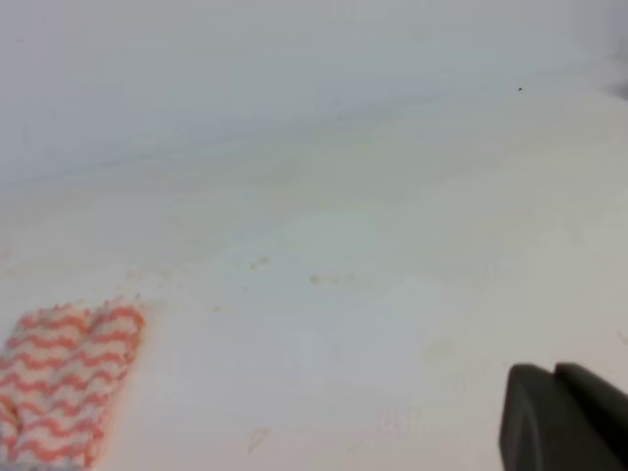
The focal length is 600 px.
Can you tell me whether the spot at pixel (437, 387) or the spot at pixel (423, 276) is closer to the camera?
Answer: The spot at pixel (437, 387).
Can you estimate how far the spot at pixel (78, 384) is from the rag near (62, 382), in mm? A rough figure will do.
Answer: 11 millimeters.
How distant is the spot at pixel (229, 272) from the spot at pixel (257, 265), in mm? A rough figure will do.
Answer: 20 millimeters.
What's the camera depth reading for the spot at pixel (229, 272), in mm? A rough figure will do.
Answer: 403 millimeters.
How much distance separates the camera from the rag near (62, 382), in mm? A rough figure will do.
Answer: 335 millimeters.
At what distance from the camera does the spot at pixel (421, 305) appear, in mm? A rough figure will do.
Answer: 357 millimeters.
